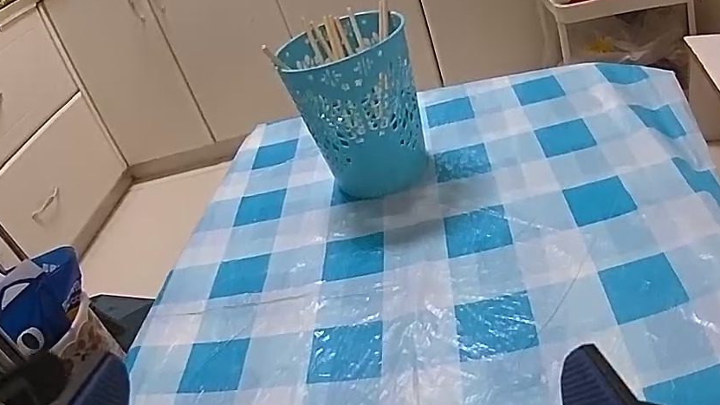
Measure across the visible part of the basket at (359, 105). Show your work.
Physical size ≈ 11.0 cm
Opposite edges: (305, 124), (416, 97)
Apparent size = √((416 - 305)² + (124 - 97)²) = 114 px
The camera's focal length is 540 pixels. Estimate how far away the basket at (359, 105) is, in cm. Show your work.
Depth = focal length · physical size / apparent size = 540 · 11.0 / 114 = 52.1 cm
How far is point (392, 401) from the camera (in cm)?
34.7
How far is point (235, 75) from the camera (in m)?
1.54
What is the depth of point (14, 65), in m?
1.32
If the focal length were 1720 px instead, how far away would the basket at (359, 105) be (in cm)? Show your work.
Depth = focal length · physical size / apparent size = 1720 · 11.0 / 114 = 166.0 cm
